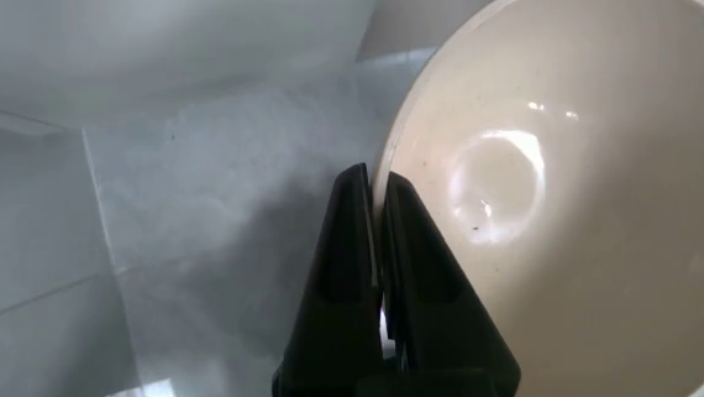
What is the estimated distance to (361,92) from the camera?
0.661 m

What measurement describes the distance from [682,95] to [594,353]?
9.8 centimetres

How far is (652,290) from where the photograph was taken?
0.154 meters

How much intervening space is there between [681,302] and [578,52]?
0.324 ft

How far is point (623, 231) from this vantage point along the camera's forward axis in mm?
163

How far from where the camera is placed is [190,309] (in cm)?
67.5

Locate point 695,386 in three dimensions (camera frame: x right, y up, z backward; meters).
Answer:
(0.114, -0.062, -0.135)

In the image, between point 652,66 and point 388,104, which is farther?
point 388,104

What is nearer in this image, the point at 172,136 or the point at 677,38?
the point at 677,38

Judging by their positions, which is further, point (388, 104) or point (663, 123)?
point (388, 104)

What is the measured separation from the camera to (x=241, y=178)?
65.2 cm

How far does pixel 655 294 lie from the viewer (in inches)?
6.04

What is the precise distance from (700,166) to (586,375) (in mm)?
88

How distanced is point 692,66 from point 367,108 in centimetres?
54.6

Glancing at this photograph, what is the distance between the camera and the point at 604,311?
0.157 metres

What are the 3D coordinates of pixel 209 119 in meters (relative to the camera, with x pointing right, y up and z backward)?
(-0.225, 0.125, -0.634)

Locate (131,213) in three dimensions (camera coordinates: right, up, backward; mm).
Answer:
(-350, -23, -632)

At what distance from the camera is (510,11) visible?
0.124 m

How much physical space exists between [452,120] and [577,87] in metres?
0.051

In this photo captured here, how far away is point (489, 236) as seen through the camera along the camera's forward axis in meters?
0.169

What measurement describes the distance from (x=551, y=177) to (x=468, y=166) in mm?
36
